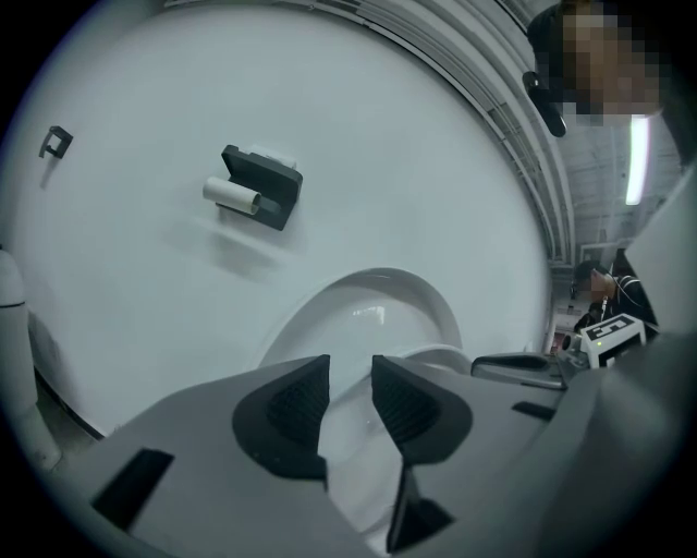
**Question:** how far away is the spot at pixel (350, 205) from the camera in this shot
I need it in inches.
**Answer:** 15.8 inches

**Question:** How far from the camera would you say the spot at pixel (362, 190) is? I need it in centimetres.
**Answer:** 41.2 centimetres

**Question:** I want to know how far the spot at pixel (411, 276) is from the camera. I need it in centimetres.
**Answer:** 21.9 centimetres

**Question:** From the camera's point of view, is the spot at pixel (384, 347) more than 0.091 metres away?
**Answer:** yes

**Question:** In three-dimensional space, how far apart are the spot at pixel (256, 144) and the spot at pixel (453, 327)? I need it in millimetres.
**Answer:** 586 millimetres

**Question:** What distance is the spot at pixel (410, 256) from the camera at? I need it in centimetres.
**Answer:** 47.3 centimetres

